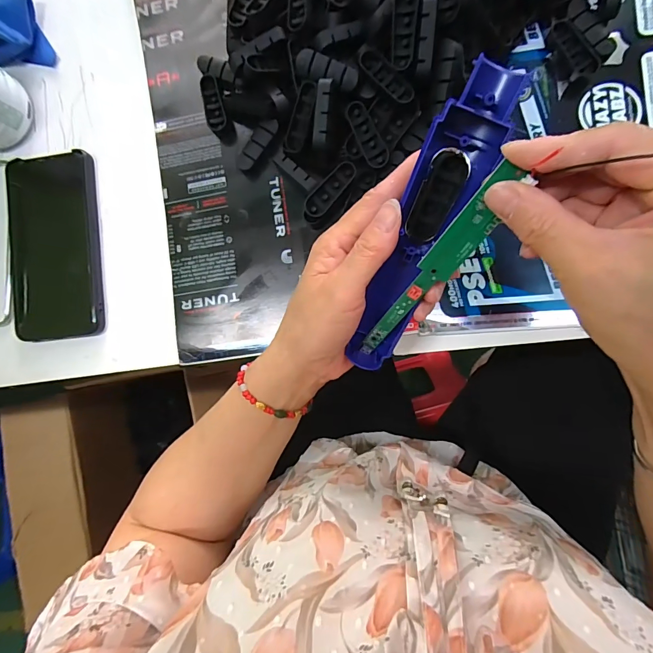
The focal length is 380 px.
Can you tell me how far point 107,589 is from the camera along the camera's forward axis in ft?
0.760

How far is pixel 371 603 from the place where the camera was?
187 millimetres

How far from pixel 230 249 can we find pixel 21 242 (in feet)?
0.803

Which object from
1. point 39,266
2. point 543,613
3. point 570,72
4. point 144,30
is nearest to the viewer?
point 543,613

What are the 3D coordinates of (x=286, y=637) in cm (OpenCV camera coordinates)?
(-1.7, 13.6, 16.7)

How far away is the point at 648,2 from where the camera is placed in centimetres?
27.8

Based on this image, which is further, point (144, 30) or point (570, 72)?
point (144, 30)

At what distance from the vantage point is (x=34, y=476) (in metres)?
0.803

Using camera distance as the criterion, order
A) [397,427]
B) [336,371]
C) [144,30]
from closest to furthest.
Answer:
[336,371], [144,30], [397,427]

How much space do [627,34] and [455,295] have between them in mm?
235

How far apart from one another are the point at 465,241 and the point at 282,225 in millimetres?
158

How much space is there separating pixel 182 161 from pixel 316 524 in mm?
297

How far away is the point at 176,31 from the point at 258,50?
0.095 meters

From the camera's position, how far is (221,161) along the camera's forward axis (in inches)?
12.55

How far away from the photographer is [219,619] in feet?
0.608

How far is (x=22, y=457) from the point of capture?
2.628 ft

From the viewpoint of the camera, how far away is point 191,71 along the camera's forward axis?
1.051 feet

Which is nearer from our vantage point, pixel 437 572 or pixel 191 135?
pixel 437 572

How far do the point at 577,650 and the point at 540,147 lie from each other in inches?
8.47

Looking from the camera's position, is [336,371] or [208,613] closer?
[208,613]

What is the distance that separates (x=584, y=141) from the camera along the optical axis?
0.486 feet

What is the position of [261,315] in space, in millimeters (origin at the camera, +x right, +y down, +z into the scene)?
(-52, -9, 304)

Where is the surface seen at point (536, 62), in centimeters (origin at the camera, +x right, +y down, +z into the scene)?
(16.2, -20.4, 28.9)
